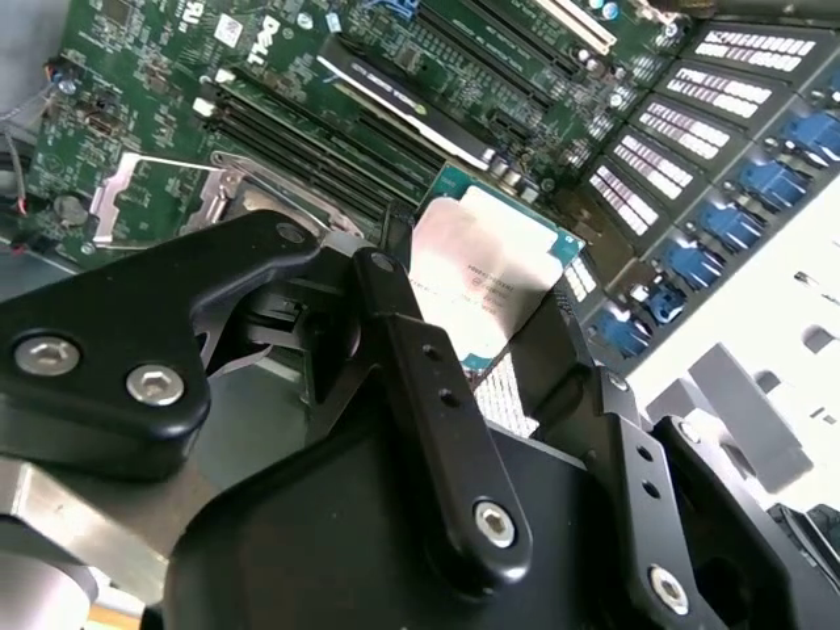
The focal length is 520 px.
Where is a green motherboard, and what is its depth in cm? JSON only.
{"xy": [176, 82], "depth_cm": 28.7}
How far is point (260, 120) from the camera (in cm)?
29.4
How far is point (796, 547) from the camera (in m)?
0.092
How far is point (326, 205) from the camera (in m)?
0.322
